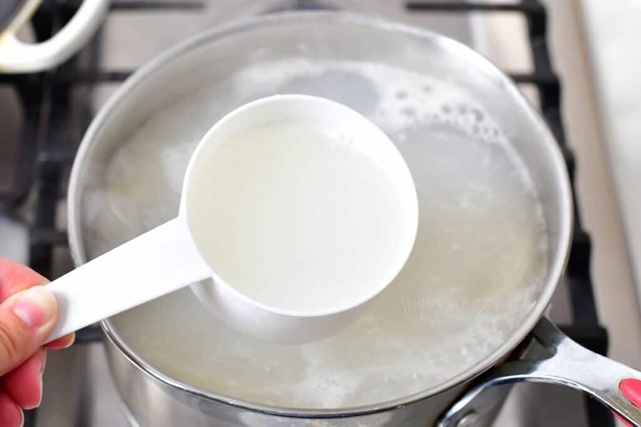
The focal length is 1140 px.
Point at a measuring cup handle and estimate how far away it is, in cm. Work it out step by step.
Location: (128, 276)
Edge pixels: (47, 339), (194, 244)
Span in the image = sqrt((194 - 47)^2 + (339 - 244)^2) = 175 px
Real span ≈ 6.0 cm
Distance from the camera = focal length * real span / span in the image = 1140 * 6.0 / 175 = 39.1 cm
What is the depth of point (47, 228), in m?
0.490
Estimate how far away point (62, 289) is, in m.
0.390
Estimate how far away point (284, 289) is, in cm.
41.0
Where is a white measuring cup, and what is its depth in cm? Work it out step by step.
Location: (188, 261)
Edge pixels: (49, 336), (405, 166)
Span in the image = sqrt((405 - 49)^2 + (336 - 166)^2) = 395 px
Real span ≈ 13.7 cm
Distance from the camera = focal length * real span / span in the image = 1140 * 13.7 / 395 = 39.5 cm
